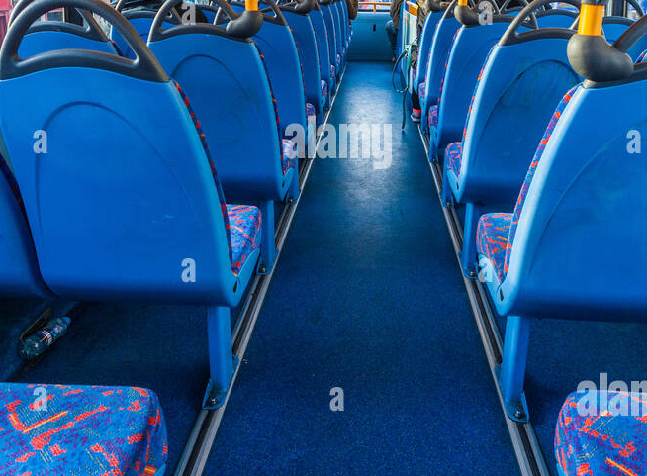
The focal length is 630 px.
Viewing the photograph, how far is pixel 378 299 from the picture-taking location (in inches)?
121

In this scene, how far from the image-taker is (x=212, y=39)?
2578 millimetres

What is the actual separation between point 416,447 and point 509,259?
2.39 ft

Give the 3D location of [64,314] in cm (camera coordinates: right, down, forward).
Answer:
(-117, 34, 291)

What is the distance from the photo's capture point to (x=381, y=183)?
483 centimetres

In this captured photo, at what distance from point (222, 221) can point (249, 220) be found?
61 cm

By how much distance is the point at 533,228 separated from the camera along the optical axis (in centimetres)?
168

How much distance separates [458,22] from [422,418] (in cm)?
269

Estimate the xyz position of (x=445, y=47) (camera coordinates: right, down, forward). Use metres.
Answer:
(0.84, -1.32, 4.20)

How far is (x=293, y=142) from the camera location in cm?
361

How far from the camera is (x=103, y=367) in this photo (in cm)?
255

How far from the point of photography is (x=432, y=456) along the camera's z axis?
2.07 metres

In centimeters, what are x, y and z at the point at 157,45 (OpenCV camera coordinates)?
(-71, -83, 263)

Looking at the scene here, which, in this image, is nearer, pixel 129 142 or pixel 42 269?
pixel 129 142

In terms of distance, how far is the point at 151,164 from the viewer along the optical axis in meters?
1.70

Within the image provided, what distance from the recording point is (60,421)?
50.9 inches

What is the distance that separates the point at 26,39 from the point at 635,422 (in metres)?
2.78

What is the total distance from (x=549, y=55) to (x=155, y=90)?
1.78 m

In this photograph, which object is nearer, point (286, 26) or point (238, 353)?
point (238, 353)

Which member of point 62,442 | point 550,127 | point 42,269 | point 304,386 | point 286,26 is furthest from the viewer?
point 286,26

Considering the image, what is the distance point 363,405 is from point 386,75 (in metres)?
9.26

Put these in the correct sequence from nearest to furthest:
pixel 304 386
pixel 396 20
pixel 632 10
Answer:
pixel 304 386 → pixel 632 10 → pixel 396 20

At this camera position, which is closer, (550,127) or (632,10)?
(550,127)
